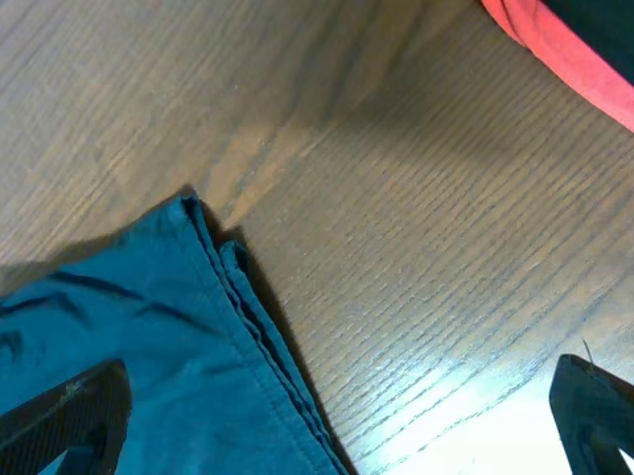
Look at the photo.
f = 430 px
**What's the length of the vector from the spot at pixel (361, 440) to the spot at pixel (493, 411)? Measure in millimeters.**
74 millimetres

**How far into the scene is the spot at pixel (172, 455), counting from the camera? Measure in millimeters.**
266 millimetres

**How far is the spot at pixel (361, 440) from me, looking through this camera? Measure in millimeters.**
238 millimetres

**Find the distance between the spot at pixel (78, 158) and the camera. Measure in millimeters.**
293 millimetres

**please estimate depth for the spot at pixel (493, 411)
Measure in millimeters.**
215 millimetres

**Camera distance of the spot at pixel (395, 191)? Measure in millimeters.**
226 millimetres

**Tell me the distance from the viewpoint to the spot at pixel (478, 239). Measure in millimeters.**
214 millimetres

